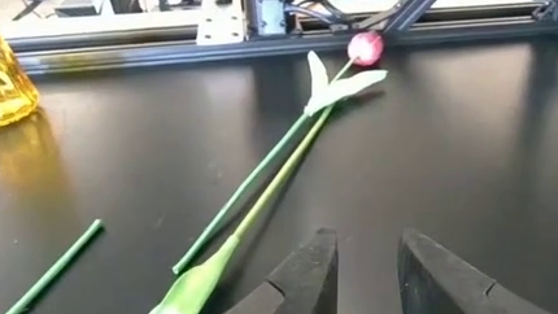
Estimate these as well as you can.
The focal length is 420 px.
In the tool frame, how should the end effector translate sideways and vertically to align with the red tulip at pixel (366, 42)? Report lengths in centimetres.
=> You'd move 2.3 centimetres to the right and 3.8 centimetres up.
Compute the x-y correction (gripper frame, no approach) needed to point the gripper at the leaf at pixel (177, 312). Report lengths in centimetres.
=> The in-plane displacement from the gripper axis to the leaf at pixel (177, 312) amounts to 8.4 centimetres to the left and 7.1 centimetres down.
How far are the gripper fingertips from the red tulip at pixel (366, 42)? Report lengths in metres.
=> Looks like 0.364 metres.
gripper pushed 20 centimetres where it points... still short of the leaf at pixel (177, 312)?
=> No.
